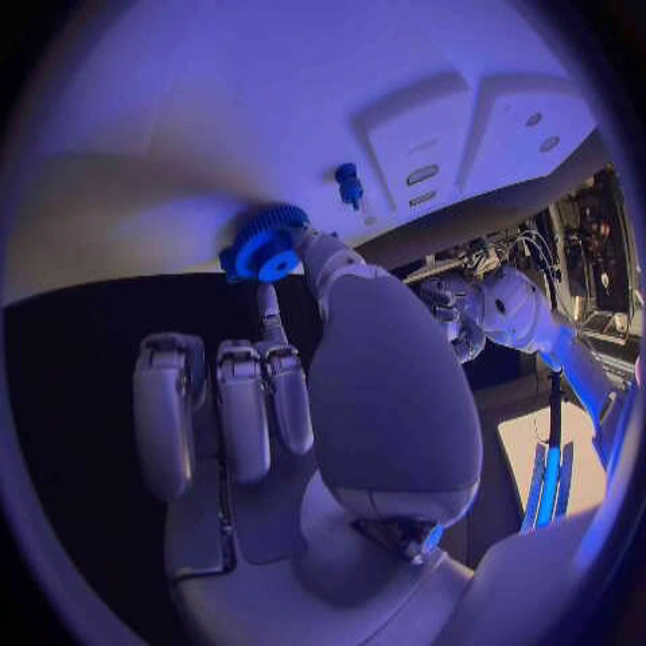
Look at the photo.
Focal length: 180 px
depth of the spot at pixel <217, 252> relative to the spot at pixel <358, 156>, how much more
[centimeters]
Approx. 4.7 centimeters.
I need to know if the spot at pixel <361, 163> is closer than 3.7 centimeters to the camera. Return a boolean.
False
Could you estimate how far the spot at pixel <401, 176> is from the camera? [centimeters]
Approx. 9.6 centimeters.
